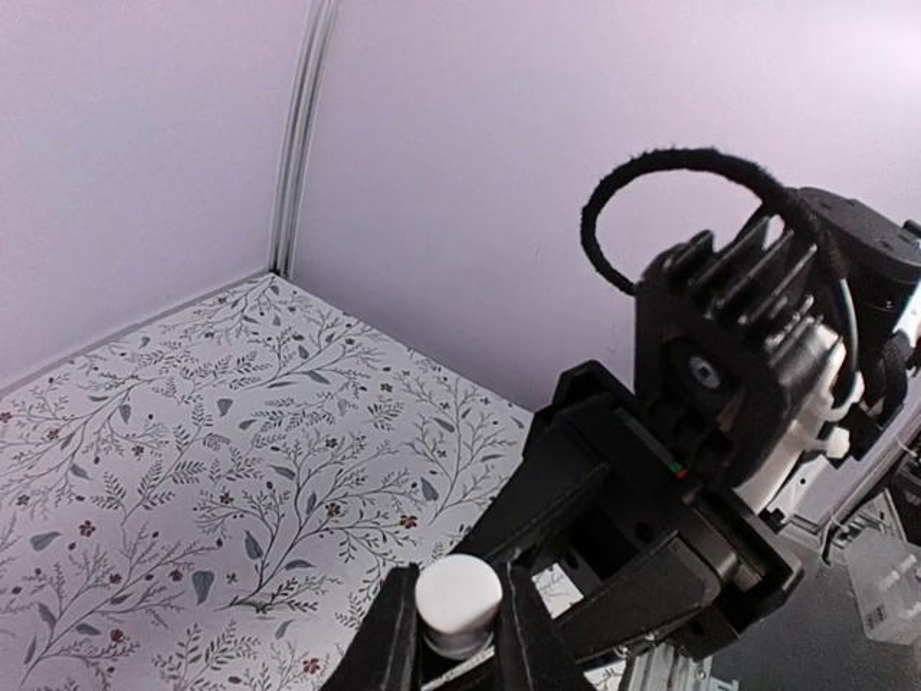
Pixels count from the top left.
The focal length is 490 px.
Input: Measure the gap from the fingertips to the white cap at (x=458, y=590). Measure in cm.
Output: 1.7 cm
